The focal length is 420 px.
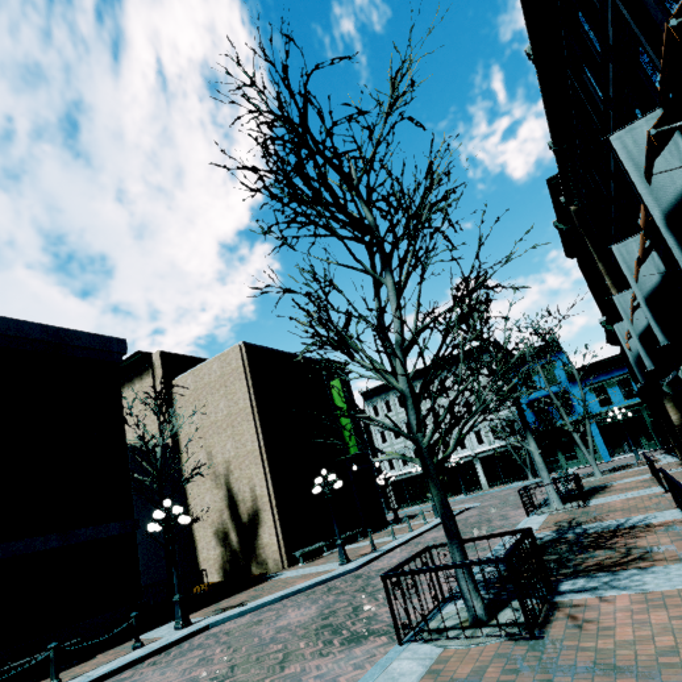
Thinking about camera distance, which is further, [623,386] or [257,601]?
[623,386]

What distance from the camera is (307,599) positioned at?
11.8 meters

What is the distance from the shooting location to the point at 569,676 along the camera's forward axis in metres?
4.19

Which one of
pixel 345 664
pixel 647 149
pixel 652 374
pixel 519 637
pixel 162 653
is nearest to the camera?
pixel 519 637

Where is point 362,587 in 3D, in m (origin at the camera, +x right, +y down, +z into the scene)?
(0.61, 7.08, 11.48)

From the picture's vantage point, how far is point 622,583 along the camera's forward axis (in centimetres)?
631

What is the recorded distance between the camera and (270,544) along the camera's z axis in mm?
19644

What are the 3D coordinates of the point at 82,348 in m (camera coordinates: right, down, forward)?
(-9.50, 0.36, 15.45)

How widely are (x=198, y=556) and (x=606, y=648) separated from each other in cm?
2223

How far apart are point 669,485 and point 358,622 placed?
27.2 feet

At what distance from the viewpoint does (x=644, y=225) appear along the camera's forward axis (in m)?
7.68

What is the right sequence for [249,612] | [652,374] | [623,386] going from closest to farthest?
1. [249,612]
2. [652,374]
3. [623,386]

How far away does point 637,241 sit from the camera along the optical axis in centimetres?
1104

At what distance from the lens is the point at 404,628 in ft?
20.7

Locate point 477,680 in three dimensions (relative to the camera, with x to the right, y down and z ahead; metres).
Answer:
(1.57, 3.94, 4.58)

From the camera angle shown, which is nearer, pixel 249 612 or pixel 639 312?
pixel 249 612

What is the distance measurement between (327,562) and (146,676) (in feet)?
33.3

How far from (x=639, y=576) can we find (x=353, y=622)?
5.39 metres

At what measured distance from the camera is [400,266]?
7.04 m

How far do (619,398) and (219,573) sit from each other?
33.3 m

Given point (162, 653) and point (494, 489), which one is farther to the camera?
point (494, 489)

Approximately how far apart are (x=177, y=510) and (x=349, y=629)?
6.97 m

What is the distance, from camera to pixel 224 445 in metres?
22.5
